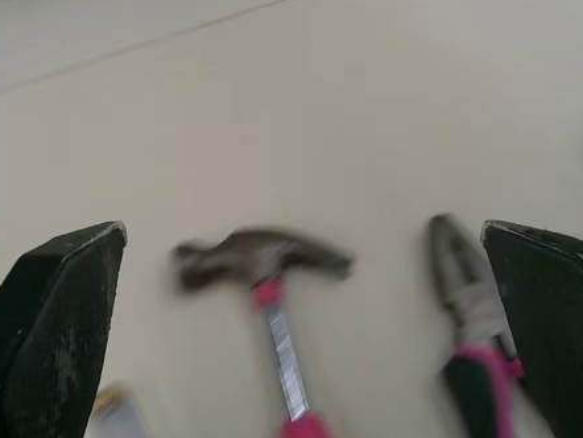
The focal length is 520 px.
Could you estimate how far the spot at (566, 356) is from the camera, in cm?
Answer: ~8 cm
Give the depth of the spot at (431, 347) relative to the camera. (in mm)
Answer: ~208 mm
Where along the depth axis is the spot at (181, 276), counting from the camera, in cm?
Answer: ~22 cm
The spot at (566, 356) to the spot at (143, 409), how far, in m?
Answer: ~0.16 m
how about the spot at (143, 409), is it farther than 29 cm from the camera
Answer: No
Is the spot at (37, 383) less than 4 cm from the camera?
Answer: No
